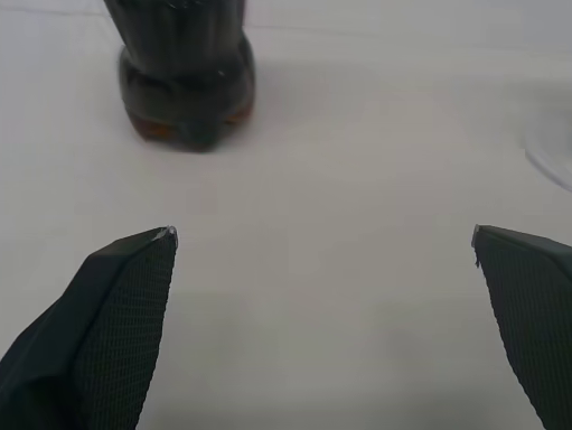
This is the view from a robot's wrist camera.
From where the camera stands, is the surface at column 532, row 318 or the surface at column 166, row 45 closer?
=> the surface at column 532, row 318
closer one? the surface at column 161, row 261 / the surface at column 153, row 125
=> the surface at column 161, row 261
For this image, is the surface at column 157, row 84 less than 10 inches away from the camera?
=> yep
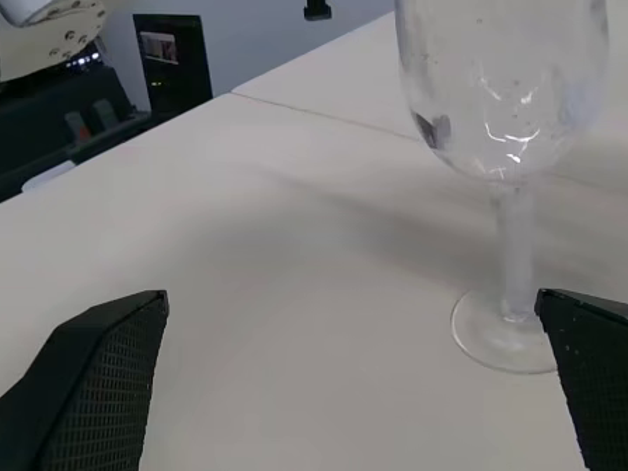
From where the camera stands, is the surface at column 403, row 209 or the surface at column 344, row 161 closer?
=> the surface at column 403, row 209
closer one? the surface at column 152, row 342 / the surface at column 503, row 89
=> the surface at column 152, row 342
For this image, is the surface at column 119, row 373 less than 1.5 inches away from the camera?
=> nope
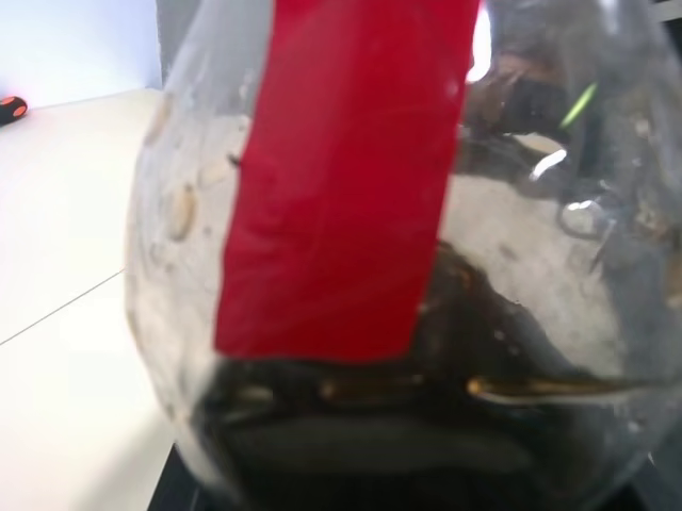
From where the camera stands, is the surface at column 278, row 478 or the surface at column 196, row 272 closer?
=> the surface at column 278, row 478
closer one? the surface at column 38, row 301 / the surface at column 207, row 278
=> the surface at column 207, row 278
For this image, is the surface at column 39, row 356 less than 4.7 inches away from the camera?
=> nope
